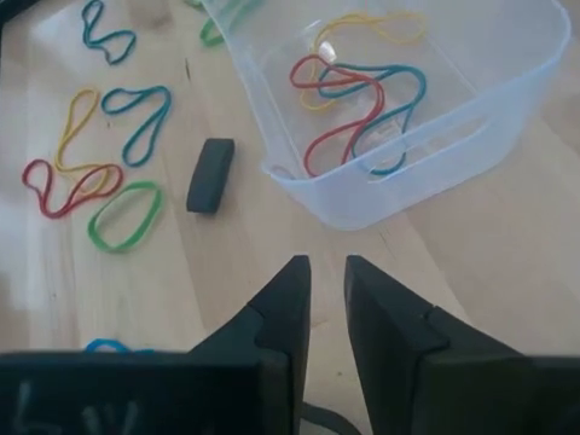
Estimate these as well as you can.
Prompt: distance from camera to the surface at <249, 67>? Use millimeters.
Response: 324mm

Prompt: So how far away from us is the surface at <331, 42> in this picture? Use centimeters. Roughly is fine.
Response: 30cm

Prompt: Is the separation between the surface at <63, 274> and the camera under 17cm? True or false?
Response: false

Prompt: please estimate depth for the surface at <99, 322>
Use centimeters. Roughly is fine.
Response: 27cm

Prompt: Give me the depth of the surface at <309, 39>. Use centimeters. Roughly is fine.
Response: 31cm

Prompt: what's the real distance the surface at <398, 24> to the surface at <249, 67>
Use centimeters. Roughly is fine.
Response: 12cm

